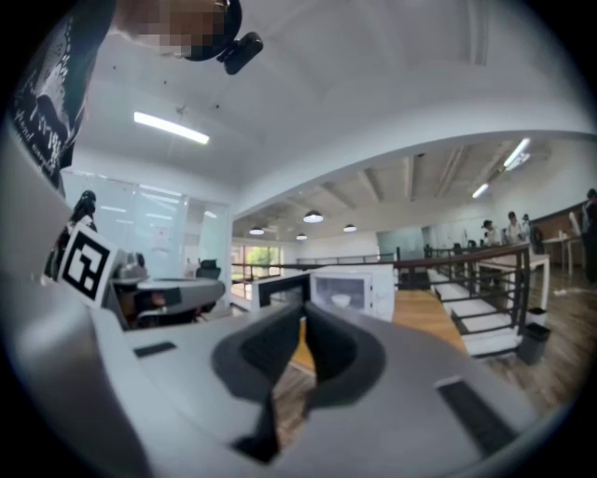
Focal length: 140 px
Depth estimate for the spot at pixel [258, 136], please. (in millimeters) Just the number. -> 2716
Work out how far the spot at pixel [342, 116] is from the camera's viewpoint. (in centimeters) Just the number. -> 163.1
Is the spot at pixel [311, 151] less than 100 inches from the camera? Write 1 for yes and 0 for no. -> 1
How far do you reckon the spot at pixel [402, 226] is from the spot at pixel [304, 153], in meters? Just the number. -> 4.561
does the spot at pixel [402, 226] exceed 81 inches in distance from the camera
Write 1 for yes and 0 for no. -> 1
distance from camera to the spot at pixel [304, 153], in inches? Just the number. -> 79.1
